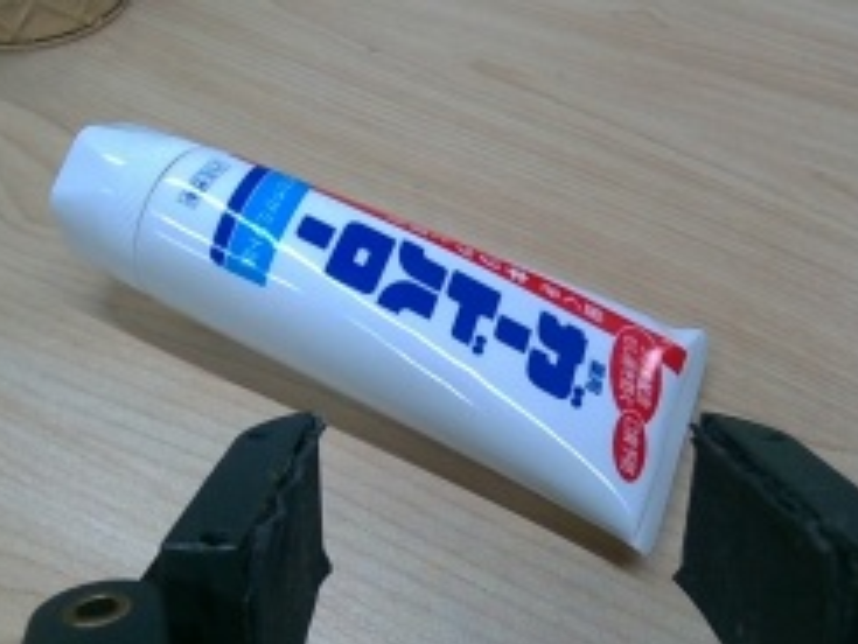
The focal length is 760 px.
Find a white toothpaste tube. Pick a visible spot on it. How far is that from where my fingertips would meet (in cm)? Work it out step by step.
Where the fingertips would meet: at (499, 464), depth ≈ 11.2 cm
White toothpaste tube: at (516, 365), depth ≈ 16.1 cm
Ahead = object depth - fingertip depth = 16.1 - 11.2 = 4.9 cm
Right of the fingertips ≈ 0.7 cm
Down from the fingertips ≈ -1.8 cm
Total distance = sqrt(ahead^2 + right^2 + down^2) = sqrt(4.9^2 + 0.7^2 + (-1.8)^2) = 5.3 cm
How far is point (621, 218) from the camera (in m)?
0.219
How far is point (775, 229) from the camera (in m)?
0.217
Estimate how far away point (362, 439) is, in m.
0.177
